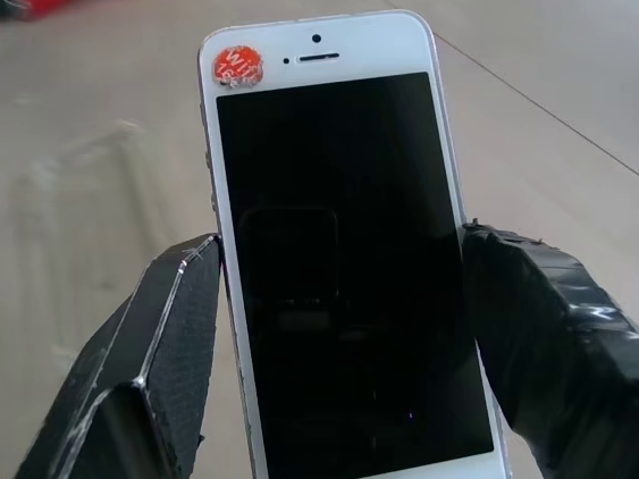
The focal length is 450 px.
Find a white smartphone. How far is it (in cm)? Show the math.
Position in the image: (339, 209)
Endpoints: (226, 274), (458, 241)
Apparent size = √((458 − 226)² + (274 − 241)²) = 234 px
Actual size ≈ 5.2 cm
Distance = focal length × actual size ÷ apparent size = 450 × 5.2 ÷ 234 = 10.0 cm
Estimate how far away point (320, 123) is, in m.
0.108
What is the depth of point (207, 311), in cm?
9.1
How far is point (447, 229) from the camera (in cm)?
10.1
